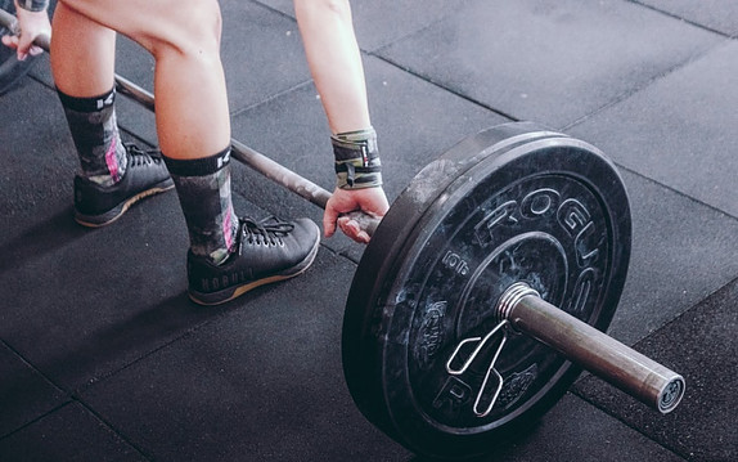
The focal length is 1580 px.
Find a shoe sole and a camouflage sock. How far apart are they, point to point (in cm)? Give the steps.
Shoe sole: pixel (255, 283), depth: about 281.4 cm
Camouflage sock: pixel (206, 203), depth: about 264.3 cm
Difference across the image: about 15.5 cm
Depth difference = 281.4 - 264.3 = 17.1 cm
Total distance = sqrt(difference across the image^2 + depth difference^2) = sqrt(15.5^2 + 17.1^2) = 23.1 cm
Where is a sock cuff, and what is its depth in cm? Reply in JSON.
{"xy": [198, 164], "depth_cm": 257.4}
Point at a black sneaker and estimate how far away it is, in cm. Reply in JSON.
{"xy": [255, 260], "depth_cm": 277.7}
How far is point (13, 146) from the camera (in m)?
3.241
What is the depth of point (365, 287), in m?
2.184
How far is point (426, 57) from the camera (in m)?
3.517
